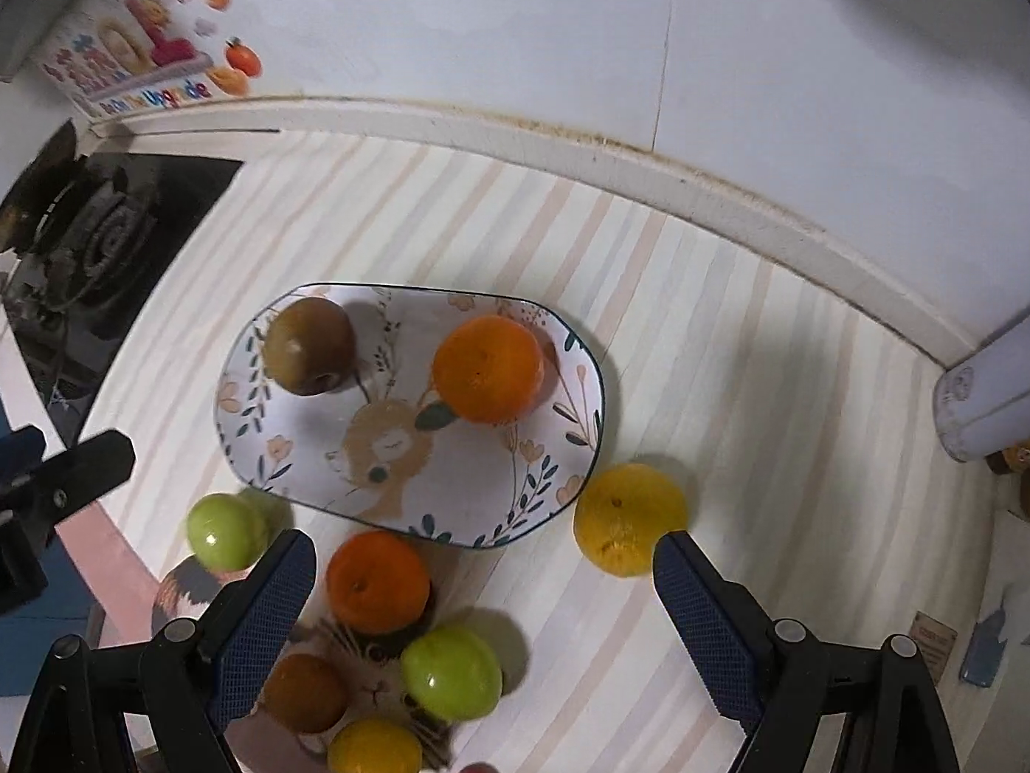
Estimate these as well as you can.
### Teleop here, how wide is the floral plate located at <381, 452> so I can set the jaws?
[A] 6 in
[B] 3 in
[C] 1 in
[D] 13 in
A

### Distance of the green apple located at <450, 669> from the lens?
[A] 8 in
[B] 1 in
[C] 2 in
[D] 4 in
A

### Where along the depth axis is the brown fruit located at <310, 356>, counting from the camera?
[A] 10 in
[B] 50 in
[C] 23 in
A

